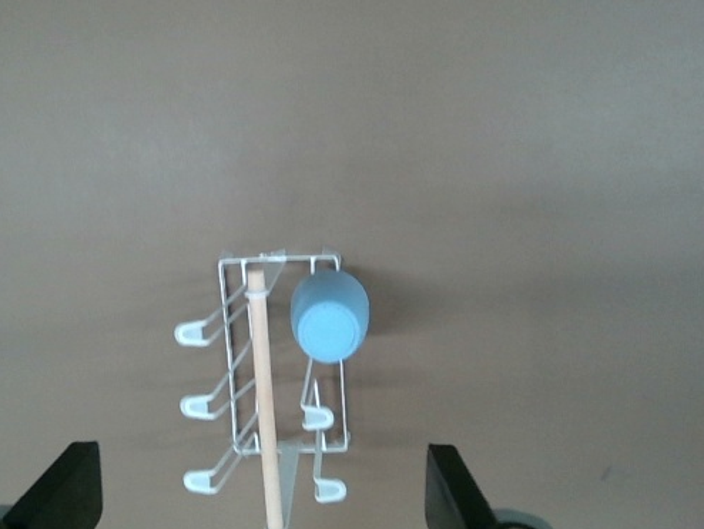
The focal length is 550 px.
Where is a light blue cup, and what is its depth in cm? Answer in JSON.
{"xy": [329, 304], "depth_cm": 45.6}
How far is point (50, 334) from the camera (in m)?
0.66
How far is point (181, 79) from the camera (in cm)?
59.4
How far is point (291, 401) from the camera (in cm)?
64.4
